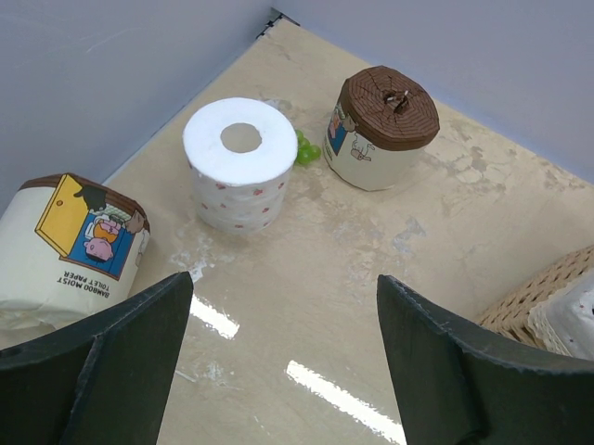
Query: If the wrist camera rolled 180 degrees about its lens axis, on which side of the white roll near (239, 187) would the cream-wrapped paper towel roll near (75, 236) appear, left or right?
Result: right
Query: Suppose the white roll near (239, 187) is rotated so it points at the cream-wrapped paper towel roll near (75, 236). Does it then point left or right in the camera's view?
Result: left
